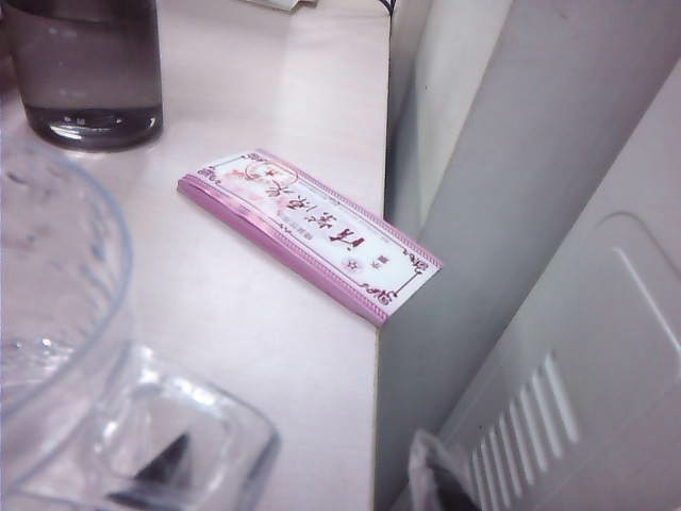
In camera coordinates, point (x=572, y=372) has a depth of 23.3 cm.
In camera coordinates, point (x=416, y=319) has a depth of 35.7 cm.
In camera coordinates, point (x=411, y=324) has a depth of 36.1 cm.
